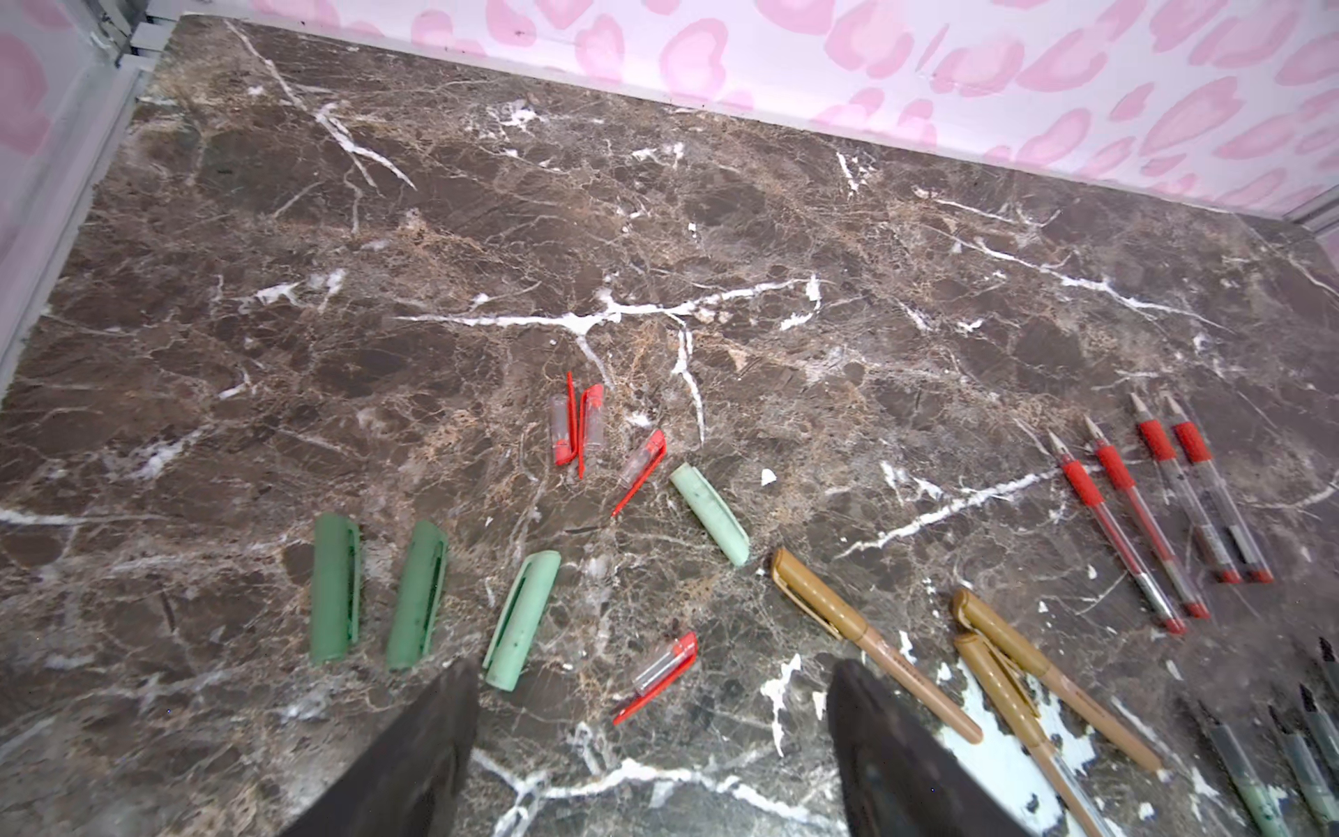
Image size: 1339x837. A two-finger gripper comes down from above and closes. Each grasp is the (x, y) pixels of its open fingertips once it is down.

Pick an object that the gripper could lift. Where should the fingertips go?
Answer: [[679, 448], [746, 584]]

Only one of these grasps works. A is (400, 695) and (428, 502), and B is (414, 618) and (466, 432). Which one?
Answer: A

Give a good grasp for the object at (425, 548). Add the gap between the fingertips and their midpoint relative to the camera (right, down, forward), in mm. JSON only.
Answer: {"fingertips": [[387, 693], [446, 508]], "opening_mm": 76, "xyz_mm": [-108, 76, 216]}

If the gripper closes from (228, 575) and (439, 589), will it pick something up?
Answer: No

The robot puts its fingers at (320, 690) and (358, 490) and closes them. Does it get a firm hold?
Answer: Yes

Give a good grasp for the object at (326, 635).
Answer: [[324, 698], [349, 483]]

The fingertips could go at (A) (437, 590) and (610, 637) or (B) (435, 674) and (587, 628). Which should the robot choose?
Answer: B

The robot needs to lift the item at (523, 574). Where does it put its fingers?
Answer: [[474, 713], [568, 529]]

